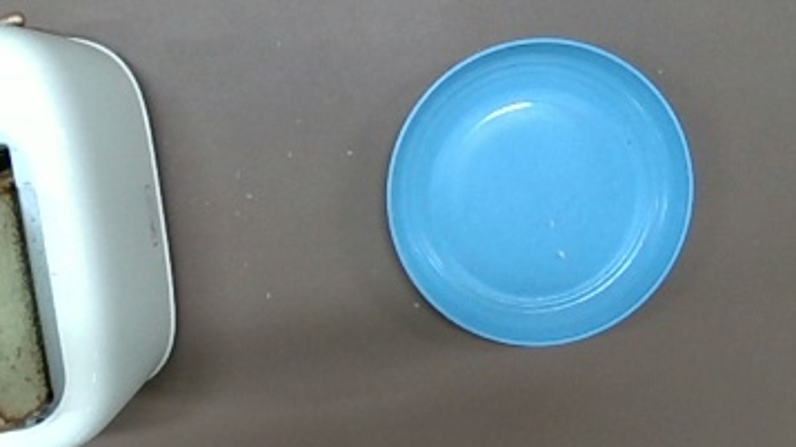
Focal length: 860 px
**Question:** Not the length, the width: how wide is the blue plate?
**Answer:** 19.8 centimetres

